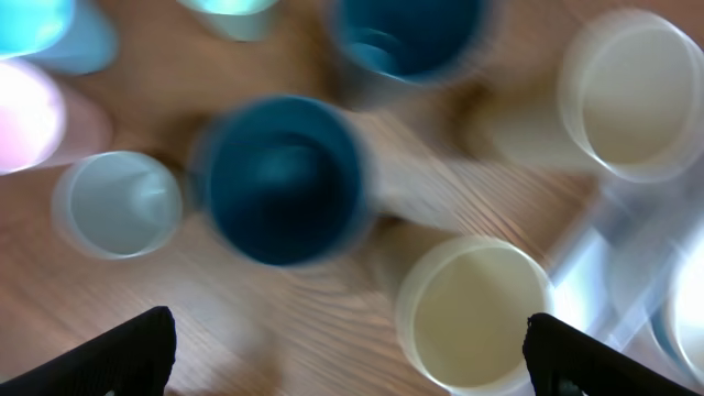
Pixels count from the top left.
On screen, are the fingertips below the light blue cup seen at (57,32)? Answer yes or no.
Yes.
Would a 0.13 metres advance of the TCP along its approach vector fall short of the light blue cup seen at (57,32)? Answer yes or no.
Yes.
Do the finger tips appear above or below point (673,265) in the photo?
Below.
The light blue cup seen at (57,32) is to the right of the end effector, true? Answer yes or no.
No.
